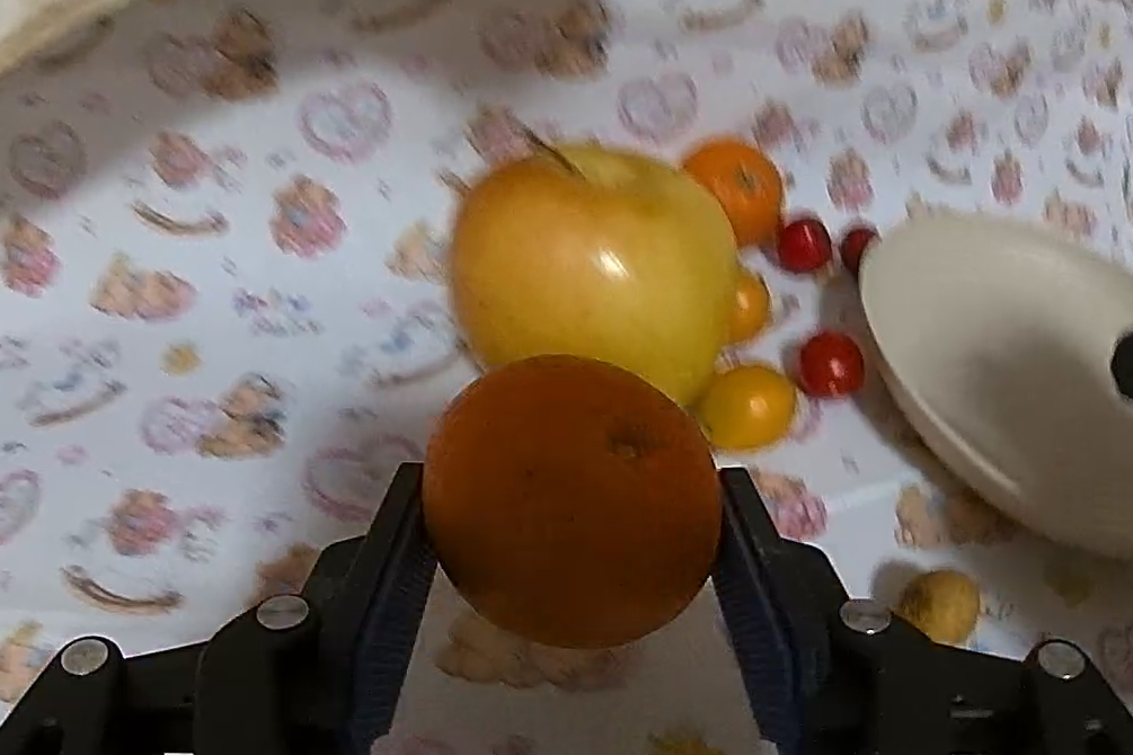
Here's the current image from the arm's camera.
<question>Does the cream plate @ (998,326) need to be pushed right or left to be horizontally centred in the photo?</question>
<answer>Left.</answer>
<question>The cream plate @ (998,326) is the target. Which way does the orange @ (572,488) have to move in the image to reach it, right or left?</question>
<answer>Right.</answer>
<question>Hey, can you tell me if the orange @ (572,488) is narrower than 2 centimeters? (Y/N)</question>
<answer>N.</answer>
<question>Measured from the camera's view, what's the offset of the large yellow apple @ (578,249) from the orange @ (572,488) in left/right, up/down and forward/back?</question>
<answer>0.2 centimeters right, 4.0 centimeters up, 8.0 centimeters forward.</answer>
